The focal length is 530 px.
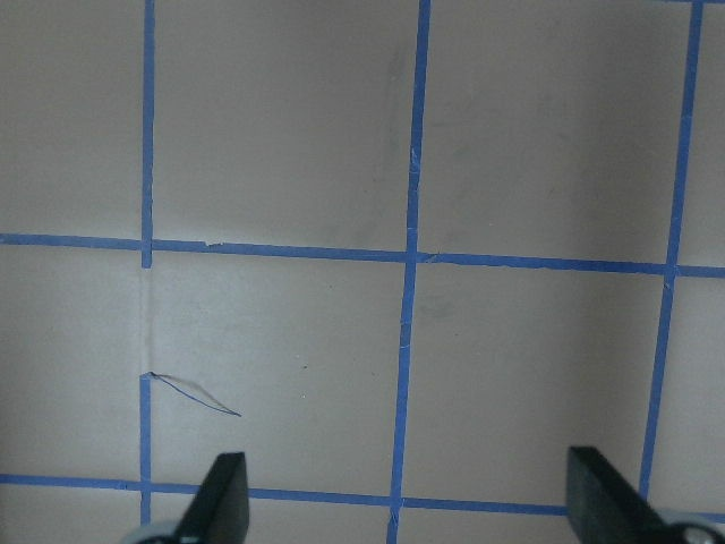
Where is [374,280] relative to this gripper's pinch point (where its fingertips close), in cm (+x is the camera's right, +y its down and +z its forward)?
(-0.3, -5.0, 32.7)

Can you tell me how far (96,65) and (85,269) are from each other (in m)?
0.185

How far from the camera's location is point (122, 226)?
486mm

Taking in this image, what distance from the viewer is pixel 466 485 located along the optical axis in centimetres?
50.9

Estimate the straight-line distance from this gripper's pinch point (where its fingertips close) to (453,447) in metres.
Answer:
0.369

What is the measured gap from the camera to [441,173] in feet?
1.556

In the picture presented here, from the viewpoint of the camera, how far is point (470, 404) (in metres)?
0.499

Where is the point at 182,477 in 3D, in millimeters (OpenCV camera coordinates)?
(-178, 201, 514)

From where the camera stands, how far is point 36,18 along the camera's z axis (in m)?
0.465

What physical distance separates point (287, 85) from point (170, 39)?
11.1 cm

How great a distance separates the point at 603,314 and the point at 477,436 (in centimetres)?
16.4

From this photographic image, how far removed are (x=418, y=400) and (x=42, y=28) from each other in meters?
0.480

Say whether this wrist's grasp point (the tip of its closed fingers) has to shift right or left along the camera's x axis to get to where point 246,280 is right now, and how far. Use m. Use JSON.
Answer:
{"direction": "left", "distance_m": 0.122}

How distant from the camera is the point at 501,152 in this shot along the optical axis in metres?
0.471

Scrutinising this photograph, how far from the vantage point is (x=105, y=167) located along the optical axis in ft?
1.574

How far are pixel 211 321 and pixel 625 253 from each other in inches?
15.25

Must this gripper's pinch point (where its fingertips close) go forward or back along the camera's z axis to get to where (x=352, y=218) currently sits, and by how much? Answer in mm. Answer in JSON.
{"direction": "forward", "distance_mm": 320}

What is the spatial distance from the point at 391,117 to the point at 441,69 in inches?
2.34

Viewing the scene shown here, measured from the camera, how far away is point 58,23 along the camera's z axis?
1.527 ft

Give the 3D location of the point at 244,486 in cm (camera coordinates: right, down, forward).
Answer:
(-3.3, 5.8, 14.3)

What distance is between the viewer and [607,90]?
46.2cm

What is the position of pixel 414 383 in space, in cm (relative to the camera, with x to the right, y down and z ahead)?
(4.6, 10.5, 49.8)

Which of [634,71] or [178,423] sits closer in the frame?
[634,71]
